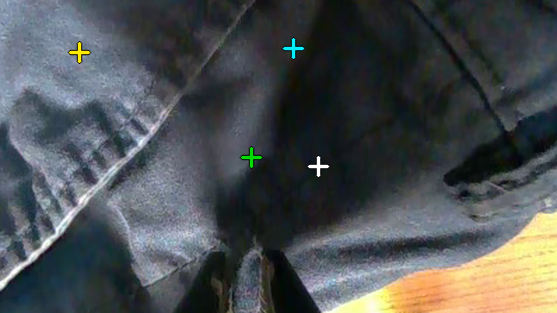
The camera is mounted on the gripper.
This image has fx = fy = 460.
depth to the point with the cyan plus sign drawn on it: 112mm.
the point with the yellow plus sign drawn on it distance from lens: 111mm.
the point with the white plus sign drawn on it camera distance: 124mm.
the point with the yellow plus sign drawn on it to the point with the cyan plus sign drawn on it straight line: 55mm.
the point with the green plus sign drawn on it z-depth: 125mm.
